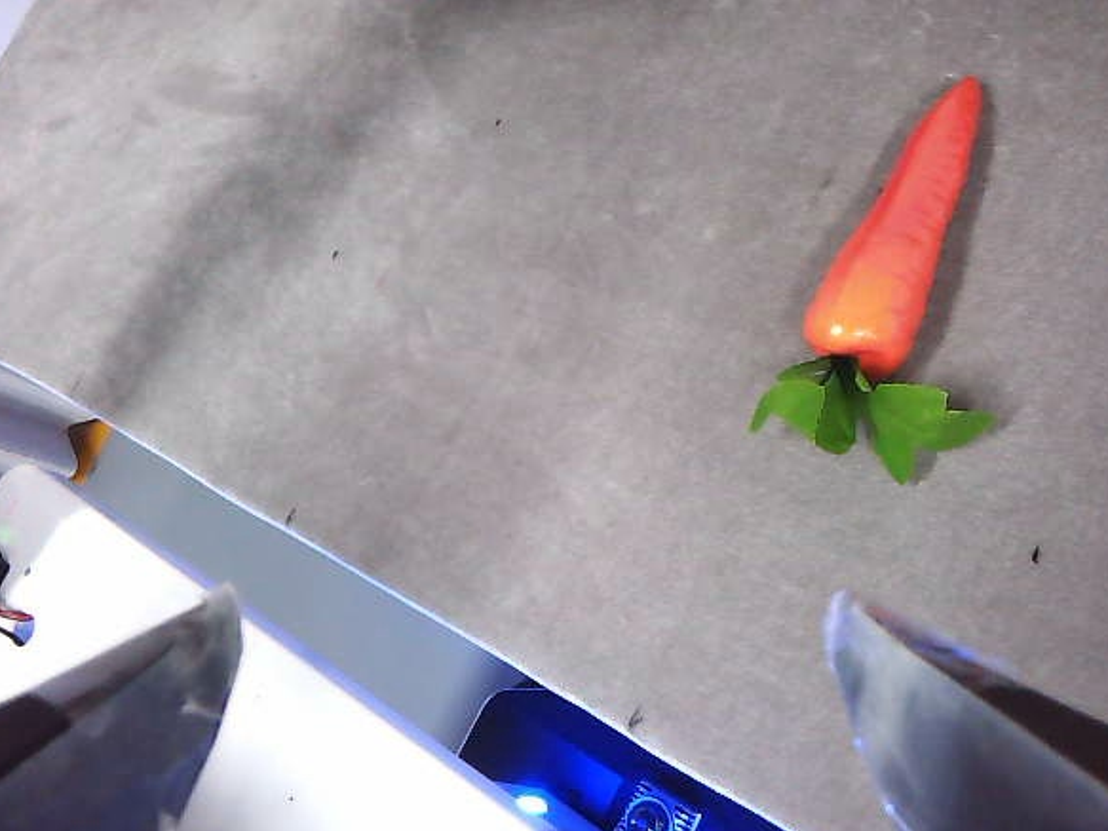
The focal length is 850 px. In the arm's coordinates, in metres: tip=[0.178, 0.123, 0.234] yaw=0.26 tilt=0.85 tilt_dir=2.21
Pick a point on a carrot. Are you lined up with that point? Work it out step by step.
Carrot: pixel (865, 310)
Where the gripper would land if lowered vertically: (770, 737)
Gap right in the image: about 0.057 m
Gap up in the image: about 0.152 m
Image right, in the arm's axes = (cos(yaw), sin(yaw)) = (cos(0.26), sin(0.26)) = (0.966, 0.257)
Image up, in the arm's axes = (-sin(yaw), cos(yaw)) = (-0.257, 0.966)
Move = gap right * image right + gap up * image up = 0.057 * (0.966, 0.257) + 0.152 * (-0.257, 0.966) = (0.016, 0.161) m
Goal = tip + move = (0.178, 0.123) + (0.016, 0.161) = (0.194, 0.284) m
Length of the move = sqrt(0.016^2 + 0.161^2) = 0.162 m
Lined up (within 0.02 m)? 0.162 >= 0.02, so no
